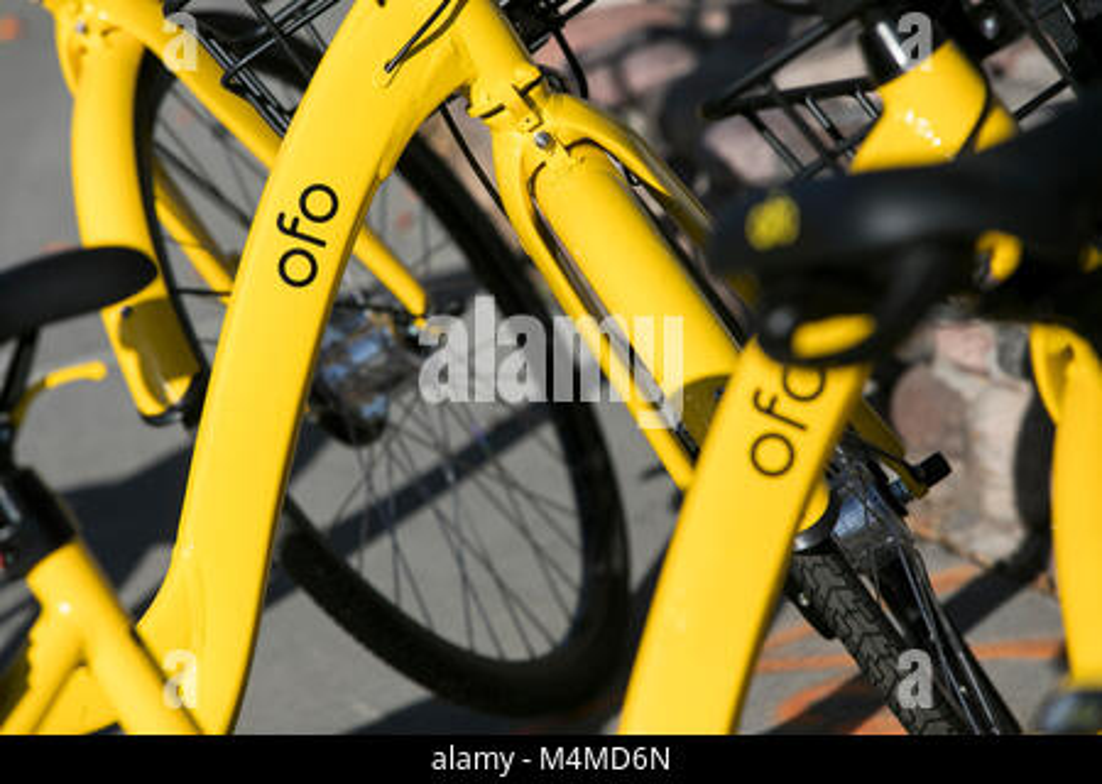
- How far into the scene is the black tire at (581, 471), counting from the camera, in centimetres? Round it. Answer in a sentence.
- From the lens, the black tire at (581, 471) is about 187 centimetres away.
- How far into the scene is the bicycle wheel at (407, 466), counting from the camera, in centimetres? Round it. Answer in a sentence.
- From the lens, the bicycle wheel at (407, 466) is about 210 centimetres away.
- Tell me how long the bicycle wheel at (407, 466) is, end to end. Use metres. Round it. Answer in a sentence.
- From one end to the other, the bicycle wheel at (407, 466) is roughly 0.67 metres.
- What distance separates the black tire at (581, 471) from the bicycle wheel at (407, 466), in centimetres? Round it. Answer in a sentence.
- In the real scene, the black tire at (581, 471) and the bicycle wheel at (407, 466) are separated by 27 centimetres, point to point.
